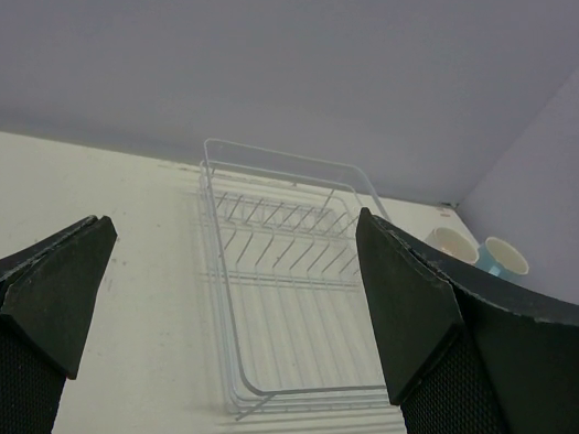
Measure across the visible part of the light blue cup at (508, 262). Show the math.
Physical size ≈ 8.9 cm
Edge pixels: (479, 248), (527, 272)
Apparent size = √((527 - 479)² + (272 - 248)²) = 54 px
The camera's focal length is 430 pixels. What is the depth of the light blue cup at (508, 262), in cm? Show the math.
Distance = focal length · physical size / apparent size = 430 · 8.9 / 54 = 70.9 cm
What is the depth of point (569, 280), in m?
0.83
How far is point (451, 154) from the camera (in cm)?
98.1
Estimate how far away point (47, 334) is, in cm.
10.6
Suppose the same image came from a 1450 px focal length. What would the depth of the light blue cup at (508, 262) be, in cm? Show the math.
Distance = focal length · physical size / apparent size = 1450 · 8.9 / 54 = 239.0 cm
